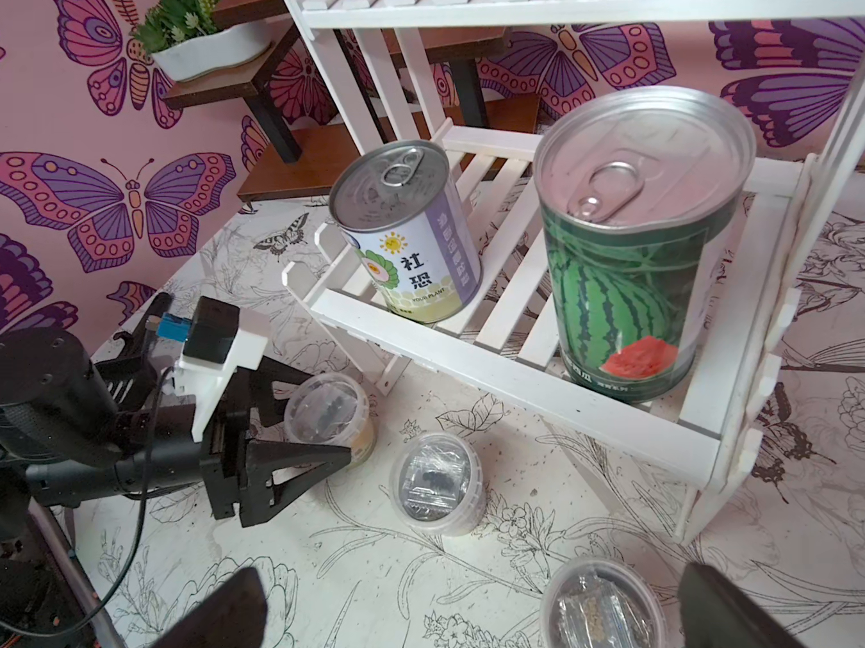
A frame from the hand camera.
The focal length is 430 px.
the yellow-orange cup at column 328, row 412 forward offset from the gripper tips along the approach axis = 252 millimetres
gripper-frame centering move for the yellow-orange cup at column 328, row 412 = Left 131 millimetres, down 129 millimetres
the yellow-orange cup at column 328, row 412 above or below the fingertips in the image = Above
